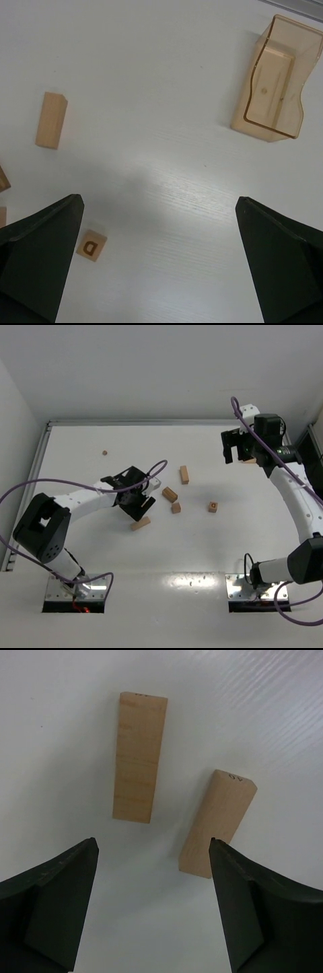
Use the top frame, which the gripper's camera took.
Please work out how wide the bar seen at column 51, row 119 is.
To grasp the bar seen at column 51, row 119, the gripper must open about 3.2 centimeters.
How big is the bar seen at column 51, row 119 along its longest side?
The physical length of the bar seen at column 51, row 119 comes to roughly 7.6 centimeters.
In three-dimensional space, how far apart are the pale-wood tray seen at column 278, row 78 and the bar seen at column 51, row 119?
The distance of the pale-wood tray seen at column 278, row 78 from the bar seen at column 51, row 119 is about 35.2 centimeters.
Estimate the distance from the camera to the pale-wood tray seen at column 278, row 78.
Seen from the camera, the pale-wood tray seen at column 278, row 78 lies at a depth of 42.0 centimeters.
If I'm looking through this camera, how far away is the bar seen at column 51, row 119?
The camera is separated from the bar seen at column 51, row 119 by 36.0 centimeters.
